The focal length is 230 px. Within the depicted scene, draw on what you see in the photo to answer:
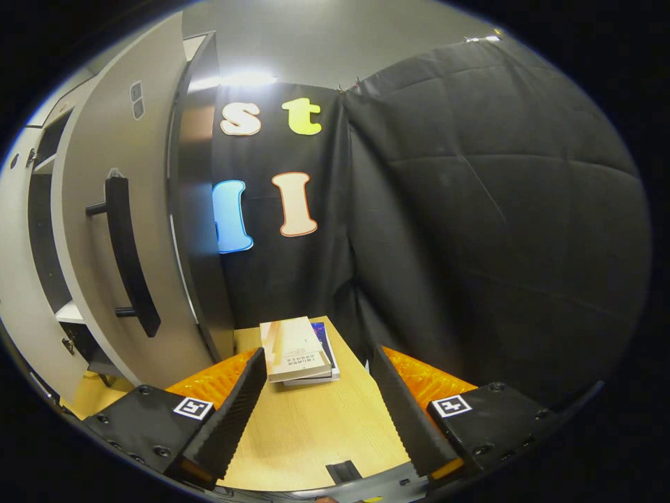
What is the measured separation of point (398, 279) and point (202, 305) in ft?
2.25

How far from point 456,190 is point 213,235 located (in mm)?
715

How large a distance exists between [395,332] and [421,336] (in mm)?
144

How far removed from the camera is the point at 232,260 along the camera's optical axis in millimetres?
799

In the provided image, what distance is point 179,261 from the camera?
12.05 inches

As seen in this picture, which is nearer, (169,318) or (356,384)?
(169,318)

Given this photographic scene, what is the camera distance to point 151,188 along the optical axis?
0.21 meters

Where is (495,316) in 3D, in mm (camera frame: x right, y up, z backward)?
(466, -205, -487)

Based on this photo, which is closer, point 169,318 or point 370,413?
point 169,318

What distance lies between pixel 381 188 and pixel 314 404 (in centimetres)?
88.7

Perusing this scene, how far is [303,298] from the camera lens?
39.16 inches

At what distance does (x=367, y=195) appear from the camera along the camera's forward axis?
907 mm

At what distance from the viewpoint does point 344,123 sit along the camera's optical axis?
0.94 metres

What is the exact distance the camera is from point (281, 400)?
18.74 inches

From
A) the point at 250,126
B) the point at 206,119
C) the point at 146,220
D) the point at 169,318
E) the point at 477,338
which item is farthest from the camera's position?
the point at 250,126

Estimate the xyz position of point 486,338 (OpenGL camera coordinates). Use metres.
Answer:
(0.470, -0.292, -0.511)

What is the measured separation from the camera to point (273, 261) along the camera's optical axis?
2.928ft
